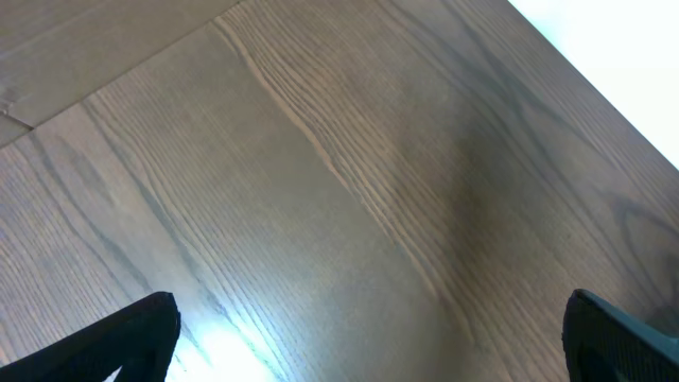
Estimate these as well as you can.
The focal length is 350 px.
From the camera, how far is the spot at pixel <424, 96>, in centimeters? 45.0cm.
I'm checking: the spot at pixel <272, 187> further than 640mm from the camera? No.
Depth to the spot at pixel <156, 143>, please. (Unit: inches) 16.4in.
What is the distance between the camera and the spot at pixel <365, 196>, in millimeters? 415mm.
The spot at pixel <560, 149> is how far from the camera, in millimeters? 445mm.
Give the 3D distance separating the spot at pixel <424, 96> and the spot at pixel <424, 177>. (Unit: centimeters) 11.1cm.
